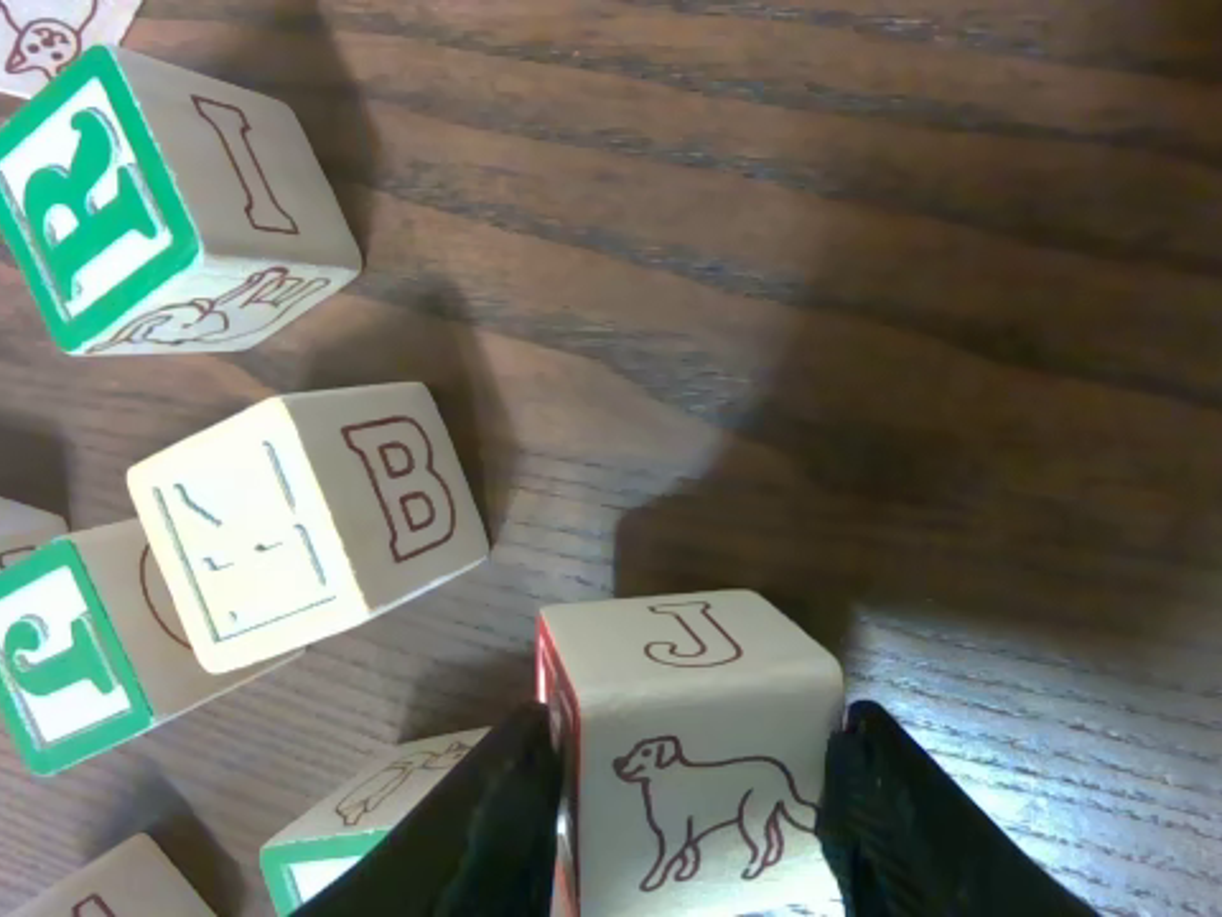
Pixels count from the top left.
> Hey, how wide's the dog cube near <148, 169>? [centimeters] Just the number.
4.1
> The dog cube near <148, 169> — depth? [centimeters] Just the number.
10.1
